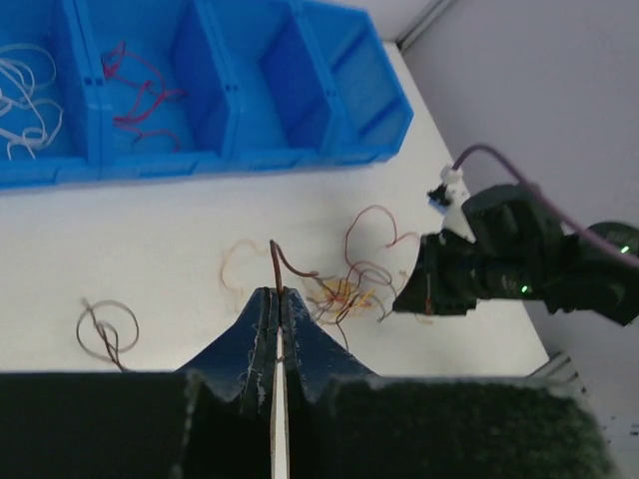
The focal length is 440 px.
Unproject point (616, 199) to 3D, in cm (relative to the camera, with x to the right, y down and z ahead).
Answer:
(47.7, -6.5, 73.2)

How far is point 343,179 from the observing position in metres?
0.712

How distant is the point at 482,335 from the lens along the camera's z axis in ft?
2.449

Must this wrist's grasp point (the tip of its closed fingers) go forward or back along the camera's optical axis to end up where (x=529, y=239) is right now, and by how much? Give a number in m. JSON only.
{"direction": "forward", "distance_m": 0.274}

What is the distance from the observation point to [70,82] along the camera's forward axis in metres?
0.442

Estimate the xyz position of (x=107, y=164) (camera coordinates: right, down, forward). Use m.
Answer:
(-0.228, -0.081, 0.448)

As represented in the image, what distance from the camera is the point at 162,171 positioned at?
0.510 metres

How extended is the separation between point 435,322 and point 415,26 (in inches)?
25.55

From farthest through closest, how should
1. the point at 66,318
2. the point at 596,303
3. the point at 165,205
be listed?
the point at 165,205
the point at 66,318
the point at 596,303

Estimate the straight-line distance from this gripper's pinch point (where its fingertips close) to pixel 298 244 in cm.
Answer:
46.7

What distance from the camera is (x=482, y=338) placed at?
29.27 inches

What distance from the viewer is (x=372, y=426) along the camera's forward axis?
0.030 metres

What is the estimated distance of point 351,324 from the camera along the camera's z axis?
2.006 feet

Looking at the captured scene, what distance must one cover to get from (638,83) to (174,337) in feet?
2.515

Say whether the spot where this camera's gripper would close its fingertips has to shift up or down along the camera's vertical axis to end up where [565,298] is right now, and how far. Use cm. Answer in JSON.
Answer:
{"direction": "down", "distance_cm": 3.4}

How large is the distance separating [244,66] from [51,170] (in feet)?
1.188

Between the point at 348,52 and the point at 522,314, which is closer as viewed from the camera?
the point at 348,52

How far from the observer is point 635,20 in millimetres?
687

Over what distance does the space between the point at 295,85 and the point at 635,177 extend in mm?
549

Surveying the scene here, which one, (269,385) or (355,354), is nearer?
(269,385)

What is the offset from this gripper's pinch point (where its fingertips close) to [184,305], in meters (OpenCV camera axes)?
(-0.145, 0.058, 0.346)

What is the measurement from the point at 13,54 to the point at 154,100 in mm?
167

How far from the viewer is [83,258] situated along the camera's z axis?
45.5 centimetres

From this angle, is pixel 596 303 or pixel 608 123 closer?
pixel 596 303

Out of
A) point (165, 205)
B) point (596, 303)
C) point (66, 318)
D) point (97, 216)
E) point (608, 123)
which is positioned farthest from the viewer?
point (608, 123)

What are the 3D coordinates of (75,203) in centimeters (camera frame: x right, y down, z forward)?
(-27.9, -4.2, 47.1)

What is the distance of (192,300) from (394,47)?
2.455 ft
